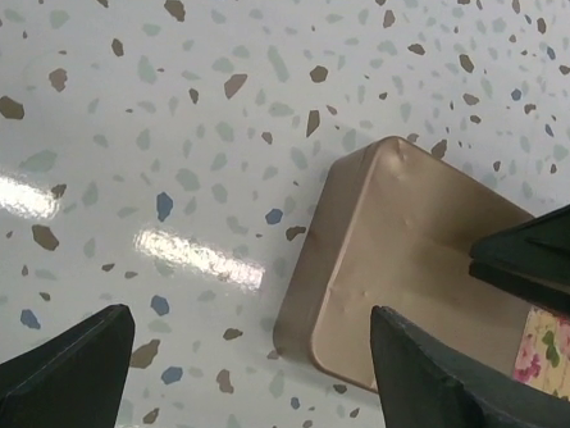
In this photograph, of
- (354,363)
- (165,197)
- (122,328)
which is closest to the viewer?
(122,328)

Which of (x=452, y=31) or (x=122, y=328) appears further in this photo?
(x=452, y=31)

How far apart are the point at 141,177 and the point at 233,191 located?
0.07 metres

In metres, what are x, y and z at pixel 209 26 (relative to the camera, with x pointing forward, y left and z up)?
(0.407, 0.061, 0.151)

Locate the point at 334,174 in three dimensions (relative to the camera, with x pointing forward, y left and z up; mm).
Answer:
(416, -41, 32)

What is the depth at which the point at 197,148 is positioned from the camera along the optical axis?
0.39 meters

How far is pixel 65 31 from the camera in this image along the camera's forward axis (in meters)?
0.36

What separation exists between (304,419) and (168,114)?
261 mm

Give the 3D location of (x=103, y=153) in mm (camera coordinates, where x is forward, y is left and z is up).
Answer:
(360, 131, 44)

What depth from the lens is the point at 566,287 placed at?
0.31 metres

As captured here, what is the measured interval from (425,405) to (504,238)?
26.9cm

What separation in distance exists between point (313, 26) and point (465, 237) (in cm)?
22.4

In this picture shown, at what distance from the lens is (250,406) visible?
0.38 meters

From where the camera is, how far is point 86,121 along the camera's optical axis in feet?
1.18

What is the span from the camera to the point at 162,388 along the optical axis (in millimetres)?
352

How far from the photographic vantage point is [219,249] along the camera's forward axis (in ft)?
1.26

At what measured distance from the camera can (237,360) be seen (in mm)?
377

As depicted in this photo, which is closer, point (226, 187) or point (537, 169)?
point (226, 187)

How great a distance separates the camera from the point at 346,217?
1.191ft

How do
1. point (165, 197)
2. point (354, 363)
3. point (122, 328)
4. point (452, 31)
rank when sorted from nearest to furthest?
1. point (122, 328)
2. point (354, 363)
3. point (165, 197)
4. point (452, 31)

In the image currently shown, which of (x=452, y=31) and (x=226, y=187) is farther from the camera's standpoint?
(x=452, y=31)

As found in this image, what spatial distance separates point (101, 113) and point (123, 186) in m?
0.06

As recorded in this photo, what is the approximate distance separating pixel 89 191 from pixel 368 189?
19.9 cm
